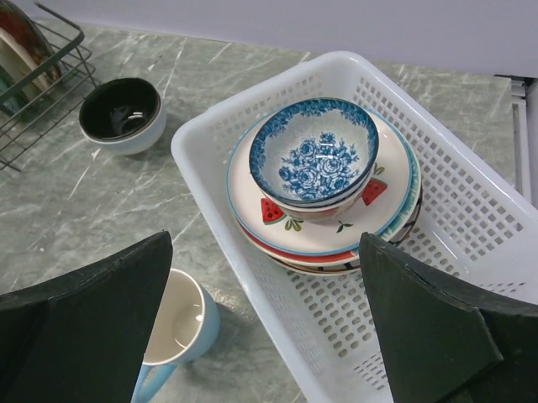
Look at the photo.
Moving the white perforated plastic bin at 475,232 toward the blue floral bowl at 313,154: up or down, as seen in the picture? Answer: Up
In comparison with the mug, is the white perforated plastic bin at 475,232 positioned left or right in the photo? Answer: Right
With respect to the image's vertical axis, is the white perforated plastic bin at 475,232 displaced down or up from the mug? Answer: Up
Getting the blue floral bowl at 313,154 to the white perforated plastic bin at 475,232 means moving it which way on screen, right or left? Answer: Right
